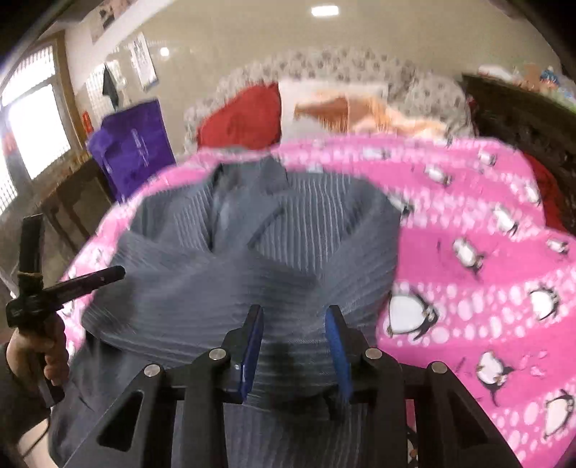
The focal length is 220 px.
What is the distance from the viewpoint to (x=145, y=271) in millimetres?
271

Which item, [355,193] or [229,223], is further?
[229,223]

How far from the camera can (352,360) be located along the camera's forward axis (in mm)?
73

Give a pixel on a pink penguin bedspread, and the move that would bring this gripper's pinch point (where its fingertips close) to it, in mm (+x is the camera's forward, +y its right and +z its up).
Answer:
(467, 252), offset (68, 205, 40)

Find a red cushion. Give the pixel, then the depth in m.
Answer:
(244,118), 0.724 m

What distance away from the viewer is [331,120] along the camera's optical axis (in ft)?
1.96

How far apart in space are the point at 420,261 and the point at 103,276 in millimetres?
379

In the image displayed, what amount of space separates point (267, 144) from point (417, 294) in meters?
0.75

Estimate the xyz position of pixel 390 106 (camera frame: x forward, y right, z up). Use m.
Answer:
(0.529, 0.313, 0.465)

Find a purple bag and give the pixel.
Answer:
[133,144]

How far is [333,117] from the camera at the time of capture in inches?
23.23

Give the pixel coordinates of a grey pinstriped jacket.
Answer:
(252, 260)

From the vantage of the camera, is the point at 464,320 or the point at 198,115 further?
the point at 198,115

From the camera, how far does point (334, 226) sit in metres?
0.23

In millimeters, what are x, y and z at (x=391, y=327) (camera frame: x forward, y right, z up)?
(179, 91, -66)

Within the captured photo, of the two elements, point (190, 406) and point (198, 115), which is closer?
point (190, 406)

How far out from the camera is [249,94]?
700 millimetres

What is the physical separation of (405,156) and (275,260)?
282 mm

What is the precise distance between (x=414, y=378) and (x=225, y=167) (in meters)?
0.39

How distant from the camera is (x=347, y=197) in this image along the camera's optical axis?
0.24 meters

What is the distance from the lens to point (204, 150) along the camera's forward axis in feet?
1.87
